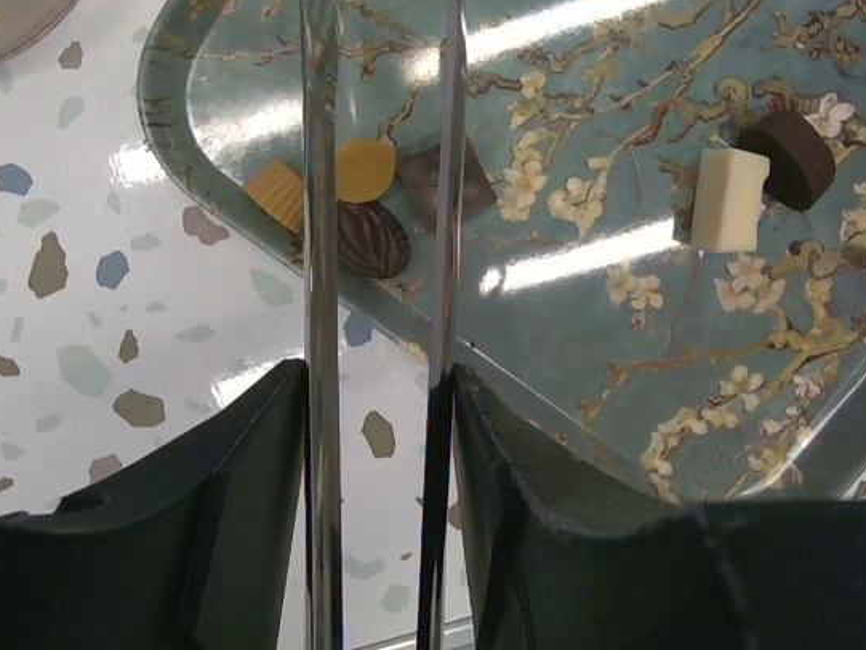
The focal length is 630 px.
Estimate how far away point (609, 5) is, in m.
0.223
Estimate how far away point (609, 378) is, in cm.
24.5
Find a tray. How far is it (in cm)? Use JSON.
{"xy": [645, 16], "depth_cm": 22.3}
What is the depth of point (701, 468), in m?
0.250
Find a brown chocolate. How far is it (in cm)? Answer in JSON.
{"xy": [783, 136], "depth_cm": 20.7}
